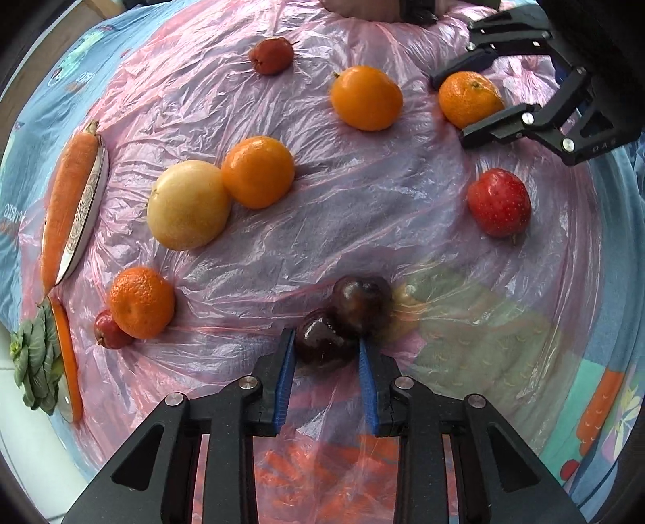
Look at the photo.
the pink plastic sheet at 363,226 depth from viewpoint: 11.6 centimetres
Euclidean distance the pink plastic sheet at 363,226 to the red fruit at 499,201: 6.8 centimetres
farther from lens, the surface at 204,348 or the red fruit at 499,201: the surface at 204,348
